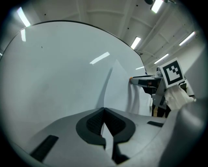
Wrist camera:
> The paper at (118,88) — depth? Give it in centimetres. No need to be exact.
approximately 15cm
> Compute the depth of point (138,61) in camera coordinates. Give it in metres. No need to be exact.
approximately 0.39m
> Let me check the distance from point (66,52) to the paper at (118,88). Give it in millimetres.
approximately 195mm
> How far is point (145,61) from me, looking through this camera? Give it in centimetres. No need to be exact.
approximately 355cm
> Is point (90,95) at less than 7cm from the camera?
no
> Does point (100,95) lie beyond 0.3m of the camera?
no
